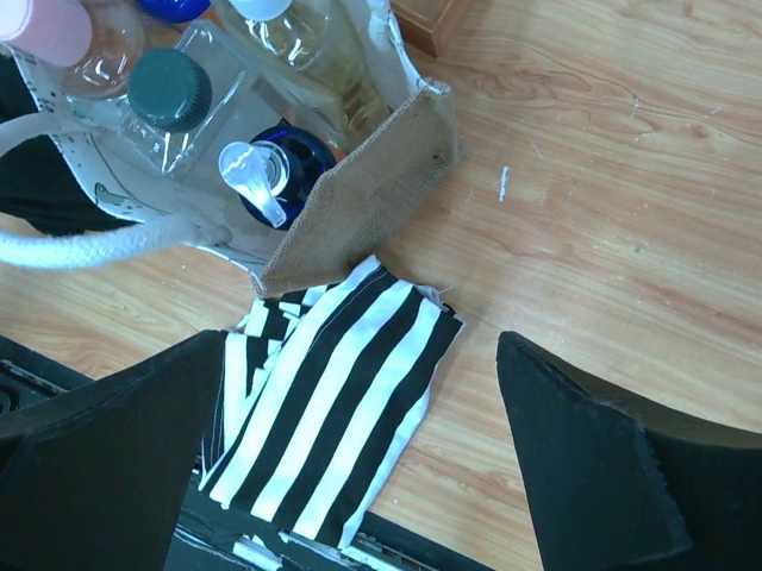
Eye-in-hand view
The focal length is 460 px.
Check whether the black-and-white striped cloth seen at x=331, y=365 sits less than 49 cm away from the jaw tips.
Yes.

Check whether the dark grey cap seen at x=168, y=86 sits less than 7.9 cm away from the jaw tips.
No.

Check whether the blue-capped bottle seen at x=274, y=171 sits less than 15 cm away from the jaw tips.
Yes.

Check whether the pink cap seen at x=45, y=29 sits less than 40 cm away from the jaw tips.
Yes.

